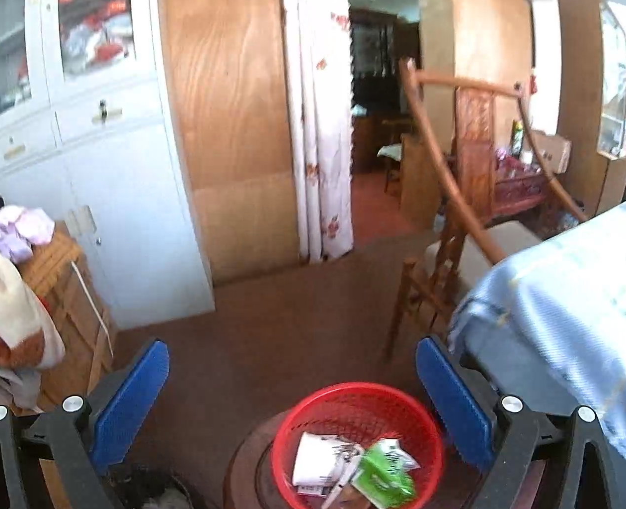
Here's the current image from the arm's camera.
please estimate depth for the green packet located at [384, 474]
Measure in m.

~0.278 m

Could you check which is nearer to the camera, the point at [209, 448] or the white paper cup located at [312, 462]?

The white paper cup located at [312, 462]

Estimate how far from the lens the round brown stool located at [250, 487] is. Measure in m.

~0.393 m

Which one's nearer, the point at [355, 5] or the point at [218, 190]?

The point at [218, 190]

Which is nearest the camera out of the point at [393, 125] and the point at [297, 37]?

The point at [297, 37]

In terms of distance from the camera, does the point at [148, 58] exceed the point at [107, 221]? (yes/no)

No

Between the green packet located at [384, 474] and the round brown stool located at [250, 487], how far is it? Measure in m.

~0.255 m

